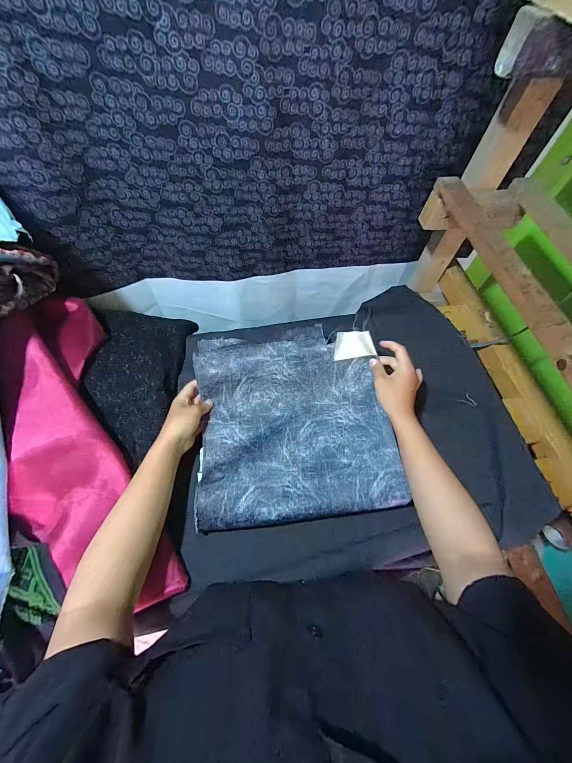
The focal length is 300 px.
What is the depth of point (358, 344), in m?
0.51
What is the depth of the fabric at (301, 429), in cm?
48.8
